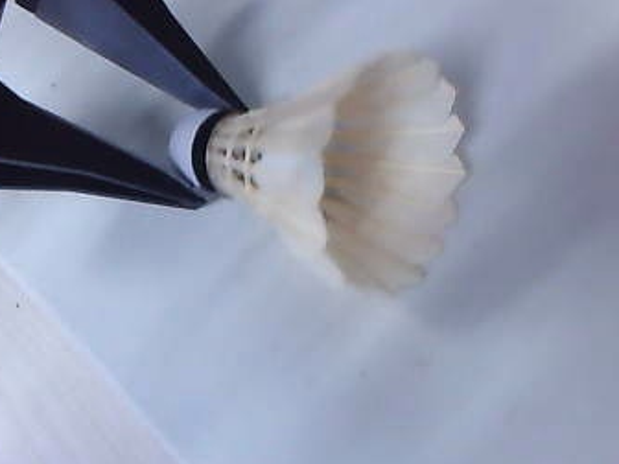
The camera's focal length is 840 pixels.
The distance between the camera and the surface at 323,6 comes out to 29 centimetres.
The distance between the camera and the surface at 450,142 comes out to 23 centimetres.
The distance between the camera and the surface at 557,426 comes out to 20 centimetres.
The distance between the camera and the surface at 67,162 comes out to 23 centimetres.
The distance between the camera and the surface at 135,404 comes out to 24 centimetres.
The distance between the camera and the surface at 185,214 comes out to 27 centimetres.
